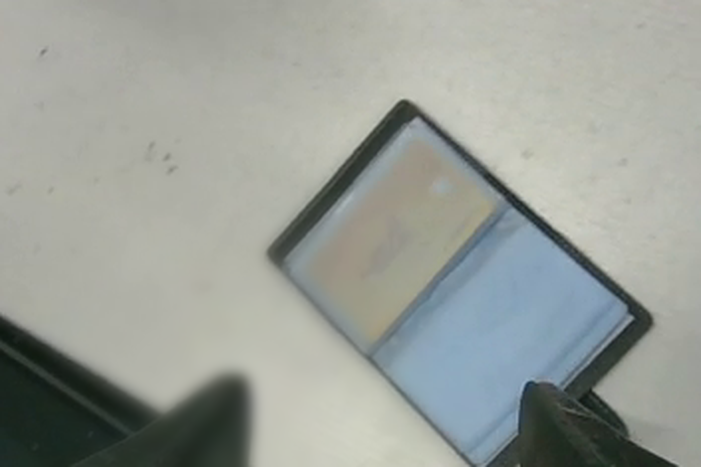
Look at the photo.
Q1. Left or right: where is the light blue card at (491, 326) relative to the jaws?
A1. Right.

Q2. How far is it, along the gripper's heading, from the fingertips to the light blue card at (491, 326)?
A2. 5.3 inches.

